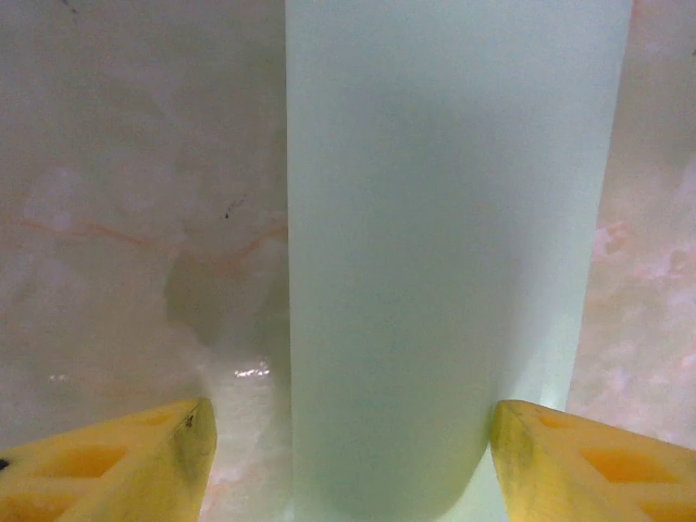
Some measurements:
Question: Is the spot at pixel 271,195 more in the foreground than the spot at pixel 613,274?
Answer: Yes.

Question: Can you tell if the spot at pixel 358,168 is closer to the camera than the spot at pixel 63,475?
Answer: No.

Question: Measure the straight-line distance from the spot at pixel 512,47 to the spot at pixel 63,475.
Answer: 11.7 cm.

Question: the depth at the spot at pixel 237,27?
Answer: 7.7 cm.

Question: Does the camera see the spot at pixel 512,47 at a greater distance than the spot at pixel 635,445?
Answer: Yes.

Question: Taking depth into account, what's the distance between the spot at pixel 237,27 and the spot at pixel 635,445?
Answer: 10.0 cm.

